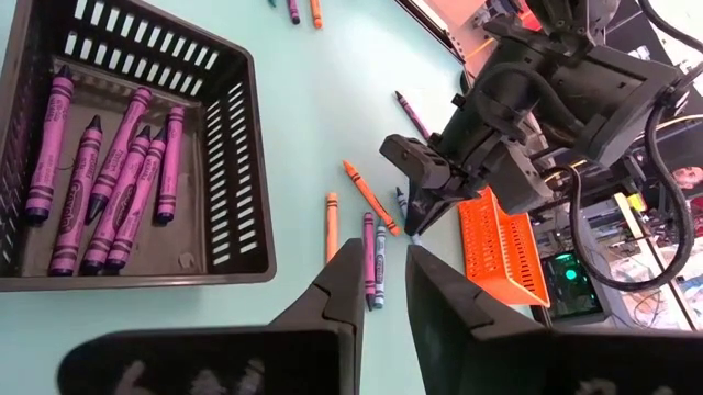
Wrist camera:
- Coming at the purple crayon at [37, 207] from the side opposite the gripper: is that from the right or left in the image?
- left
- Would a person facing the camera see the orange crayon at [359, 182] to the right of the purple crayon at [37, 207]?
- no
